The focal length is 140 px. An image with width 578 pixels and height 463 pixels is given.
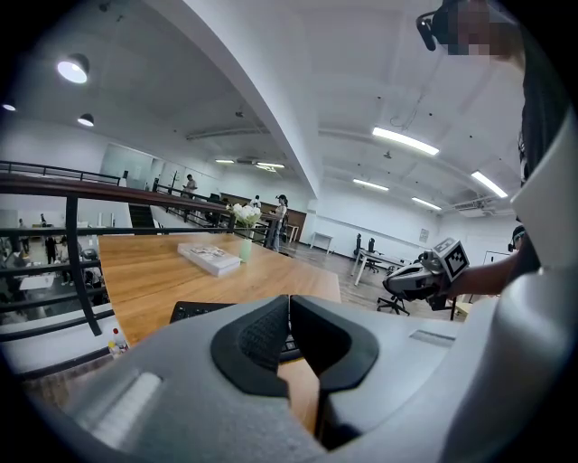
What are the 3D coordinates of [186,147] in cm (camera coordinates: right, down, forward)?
(-437.8, -357.5, 450.4)

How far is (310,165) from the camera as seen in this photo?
11.046ft

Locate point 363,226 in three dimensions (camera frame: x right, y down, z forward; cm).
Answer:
(300.8, -18.2, 507.9)

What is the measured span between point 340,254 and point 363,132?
4286 millimetres

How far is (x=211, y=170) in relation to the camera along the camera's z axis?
5.905 meters

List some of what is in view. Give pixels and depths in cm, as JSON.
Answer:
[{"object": "keyboard", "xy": [194, 310], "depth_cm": 25.1}]

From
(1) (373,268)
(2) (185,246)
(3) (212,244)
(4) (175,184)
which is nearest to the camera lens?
(2) (185,246)

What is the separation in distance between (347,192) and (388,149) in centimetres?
262.7

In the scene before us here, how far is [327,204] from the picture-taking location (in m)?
5.474

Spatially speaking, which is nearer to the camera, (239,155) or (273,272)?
(273,272)

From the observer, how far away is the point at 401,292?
0.245m

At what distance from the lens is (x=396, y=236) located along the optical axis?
4.696m

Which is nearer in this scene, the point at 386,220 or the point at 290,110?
the point at 290,110

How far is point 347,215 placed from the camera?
5.262 m

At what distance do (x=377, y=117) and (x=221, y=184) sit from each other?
6515 millimetres

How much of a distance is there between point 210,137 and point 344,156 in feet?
15.911

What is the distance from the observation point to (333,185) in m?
5.401

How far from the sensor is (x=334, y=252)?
537.0 cm
